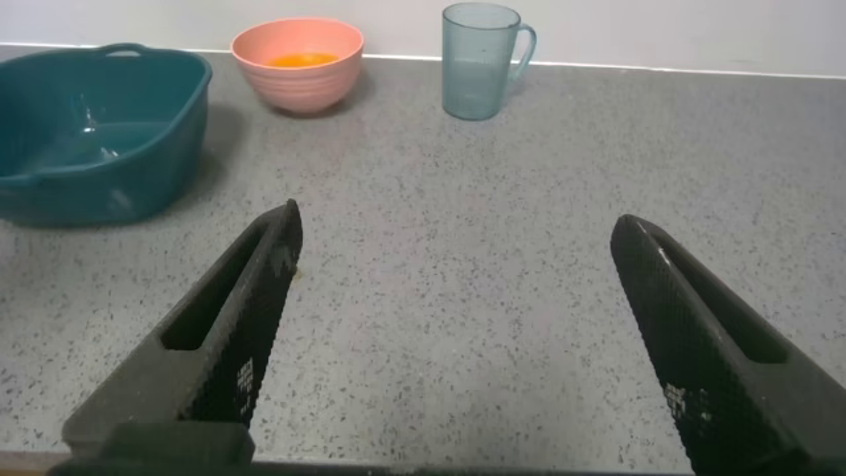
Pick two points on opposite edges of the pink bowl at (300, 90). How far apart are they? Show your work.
True span ≈ 12.6 cm
Edge pixels: (239, 65), (360, 65)
Span in pixels = 360 - 239 = 121 px
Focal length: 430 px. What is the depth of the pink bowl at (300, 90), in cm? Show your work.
Depth = focal length * true span / span in pixels = 430 * 12.6 / 121 = 44.8 cm
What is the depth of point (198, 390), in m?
0.07
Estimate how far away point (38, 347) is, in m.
0.29
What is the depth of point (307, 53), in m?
0.54
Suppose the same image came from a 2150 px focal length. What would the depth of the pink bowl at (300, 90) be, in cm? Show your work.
Depth = focal length * true span / span in pixels = 2150 * 12.6 / 121 = 223.9 cm
